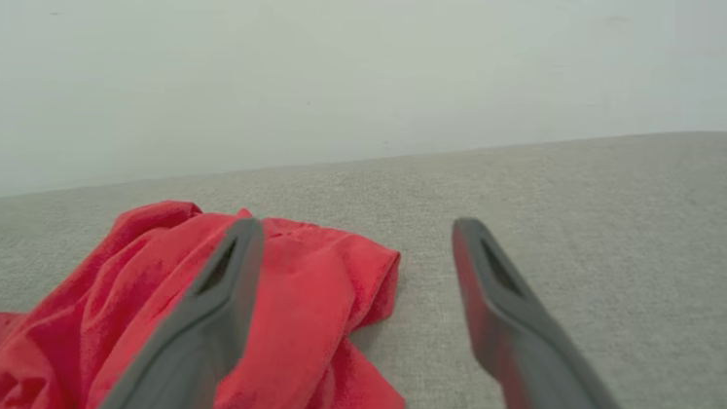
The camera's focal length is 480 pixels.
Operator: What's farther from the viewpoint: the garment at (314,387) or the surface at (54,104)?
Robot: The surface at (54,104).
